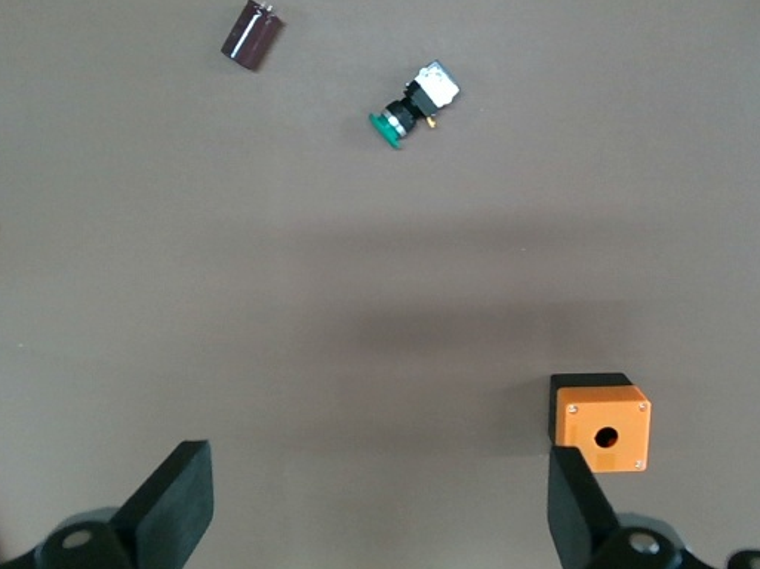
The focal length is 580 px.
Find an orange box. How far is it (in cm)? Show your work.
Pixel: (602, 412)
Edge pixels: (600, 374), (600, 471)
Size in the image = 471 - 374 = 97 px
Real size ~ 9.1 cm
Distance from the camera = focal length * real size / size in the image = 580 * 9.1 / 97 = 54.4 cm
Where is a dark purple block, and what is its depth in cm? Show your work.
Pixel: (257, 30)
Edge pixels: (237, 63), (270, 5)
Size in the image = sqrt((270 - 237)**2 + (63 - 5)**2) = 67 px
Real size ~ 5.8 cm
Distance from the camera = focal length * real size / size in the image = 580 * 5.8 / 67 = 50.2 cm
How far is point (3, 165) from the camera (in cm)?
52.3
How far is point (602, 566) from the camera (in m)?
0.100
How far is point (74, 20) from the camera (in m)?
0.497
